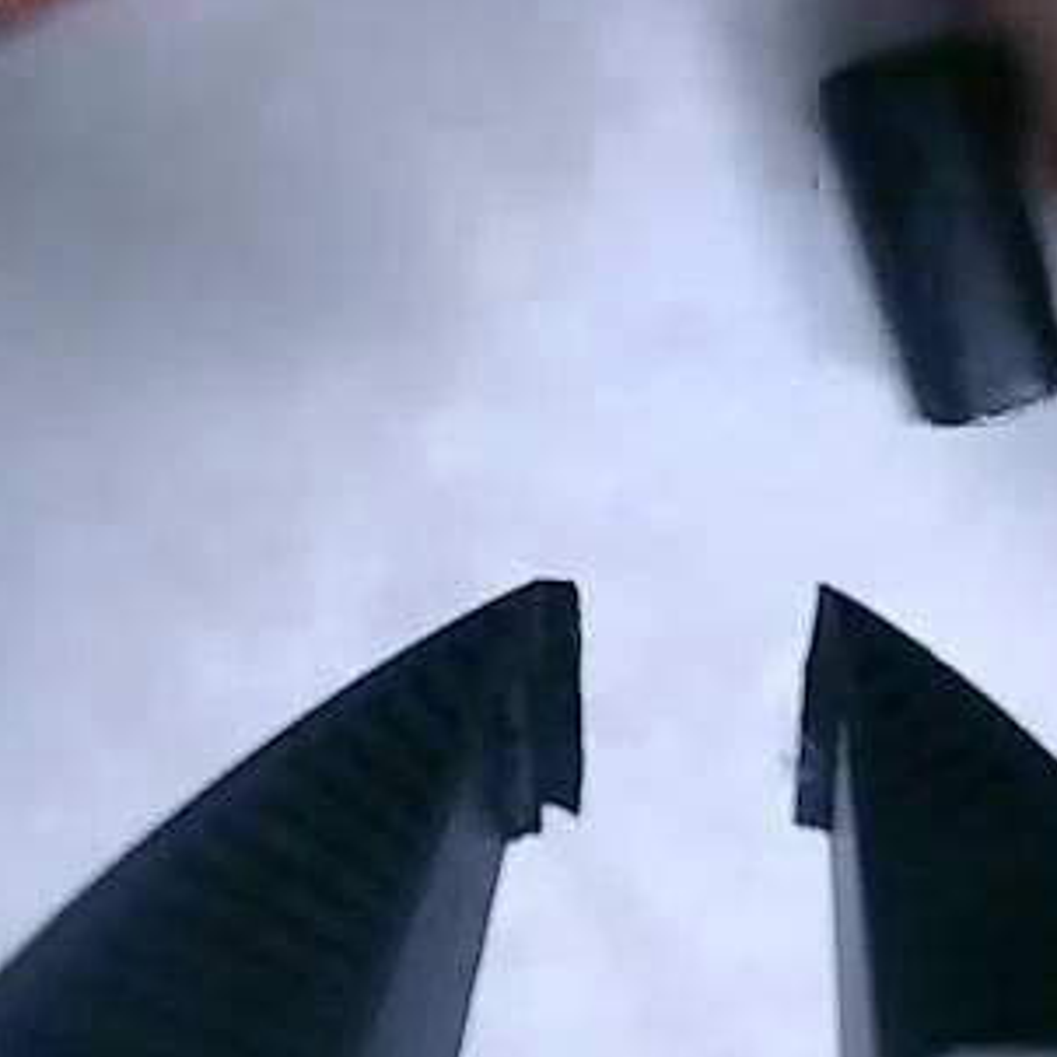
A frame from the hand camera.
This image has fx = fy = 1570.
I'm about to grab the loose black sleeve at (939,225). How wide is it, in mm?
16 mm

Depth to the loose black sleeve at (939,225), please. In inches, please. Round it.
6 in

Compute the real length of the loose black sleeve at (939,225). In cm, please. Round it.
4 cm

